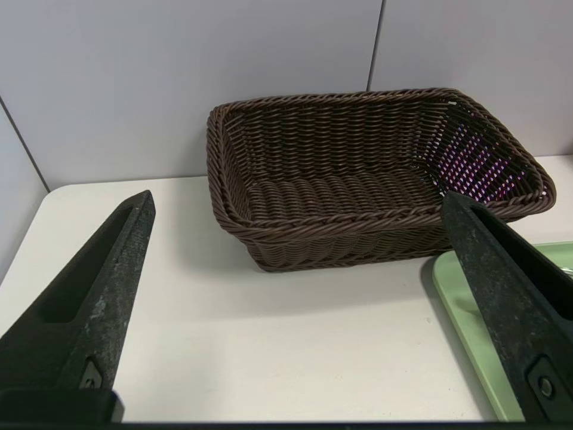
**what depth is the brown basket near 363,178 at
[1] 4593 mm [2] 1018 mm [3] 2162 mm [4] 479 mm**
4

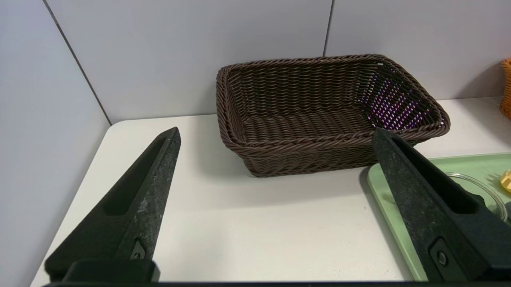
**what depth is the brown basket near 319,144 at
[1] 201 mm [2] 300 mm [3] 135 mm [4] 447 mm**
2

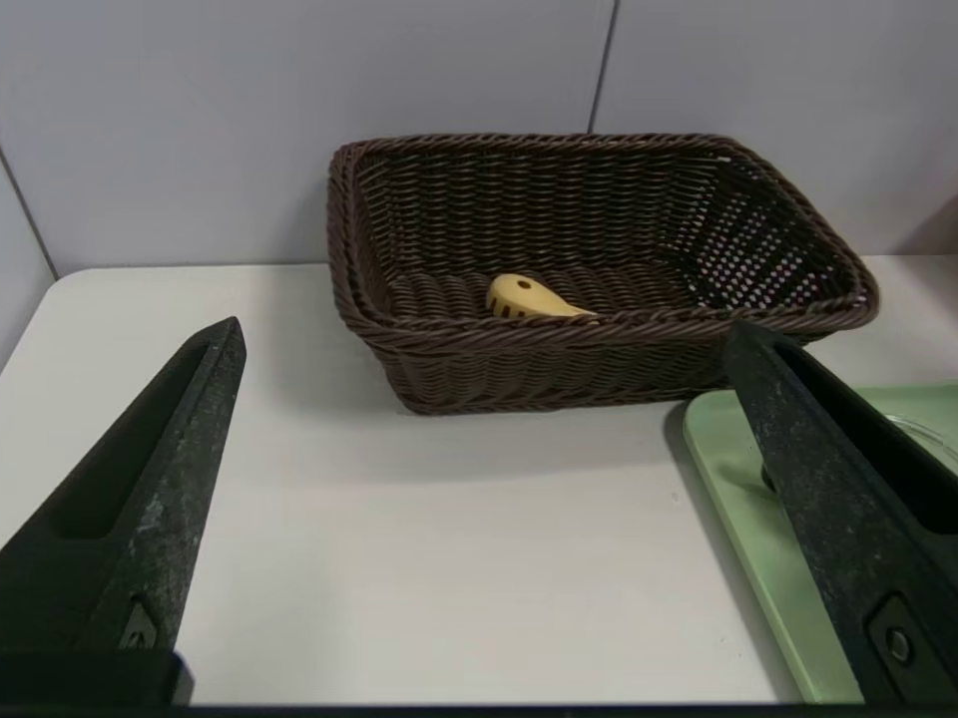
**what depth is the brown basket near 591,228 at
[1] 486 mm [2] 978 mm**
1

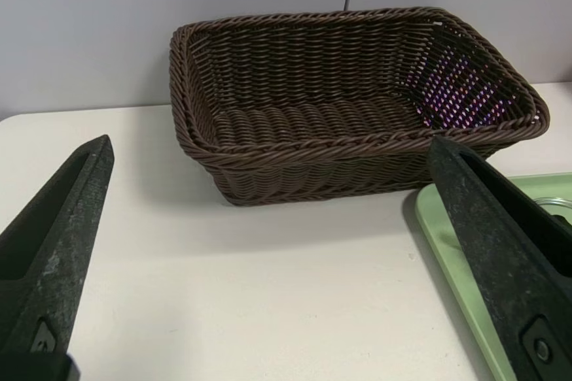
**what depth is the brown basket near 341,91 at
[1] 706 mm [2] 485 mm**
2

